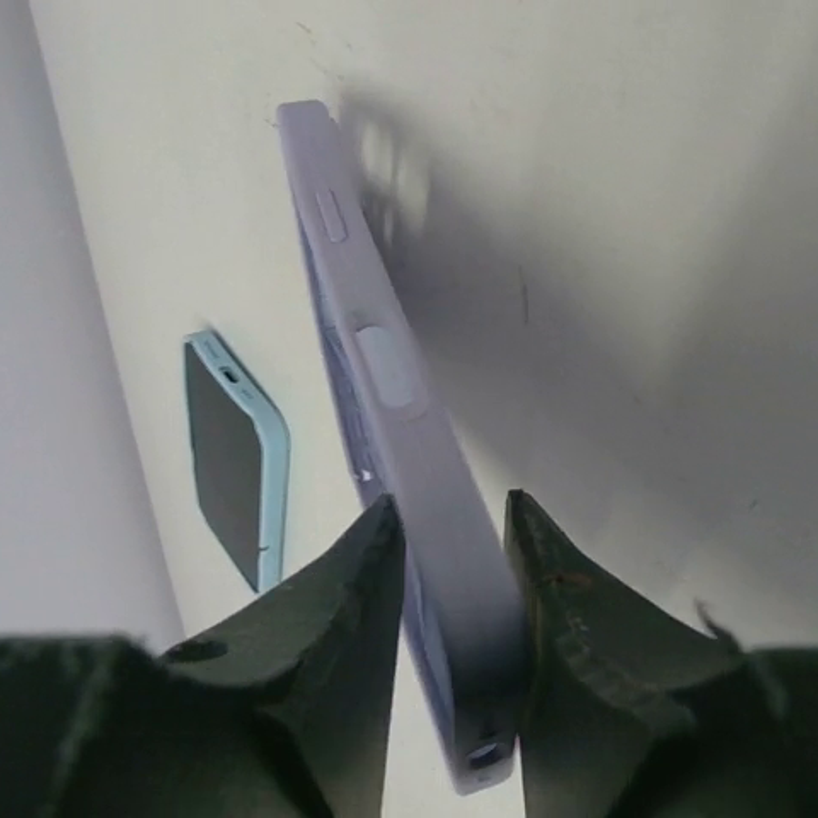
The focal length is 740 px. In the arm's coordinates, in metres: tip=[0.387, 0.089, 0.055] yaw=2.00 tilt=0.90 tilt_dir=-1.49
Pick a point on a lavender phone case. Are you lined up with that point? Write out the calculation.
Lavender phone case: pixel (408, 460)
Going straight down, the gripper lands at: (579, 436)
Offset right in the picture ≈ 0.009 m (measured parallel to the ground, though from here the point appears left of the landing spot)
Offset up in the picture ≈ 0.027 m (measured parallel to the ground, though from here the point appears below the landing spot)
Picture right, in the arm's axes = (cos(yaw), sin(yaw)) = (cos(2.00), sin(2.00)) = (-0.416, 0.909)
Picture up, in the arm's axes = (-sin(yaw), cos(yaw)) = (-0.909, -0.416)
Move = offset right × picture right + offset up × picture up = 0.009 × (-0.416, 0.909) + 0.027 × (-0.909, -0.416) = (-0.028, -0.003) m
Goal = tip + move = (0.387, 0.089) + (-0.028, -0.003) = (0.359, 0.086) m
Length of the move = √((-0.028)² + (-0.003)²) = 0.028 m
Lined up (within 0.02 m)? 0.028 ≥ 0.02, so no
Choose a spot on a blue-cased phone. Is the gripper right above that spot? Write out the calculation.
Blue-cased phone: pixel (237, 425)
Going straight down, the gripper lands at: (579, 436)
Offset right in the picture ≈ -0.180 m
Offset up in the picture ≈ -0.088 m
Picture right, in the arm's axes = (cos(yaw), sin(yaw)) = (cos(2.00), sin(2.00)) = (-0.416, 0.909)
Picture up, in the arm's axes = (-sin(yaw), cos(yaw)) = (-0.909, -0.416)
Move = offset right × picture right + offset up × picture up = -0.180 × (-0.416, 0.909) + (-0.088) × (-0.909, -0.416) = (0.155, -0.127) m
Goal = tip + move = (0.387, 0.089) + (0.155, -0.127) = (0.542, -0.038) m
Length of the move = √(0.155² + (-0.127)²) = 0.200 m
Lined up (within 0.02 m)? 0.200 ≥ 0.02, so no
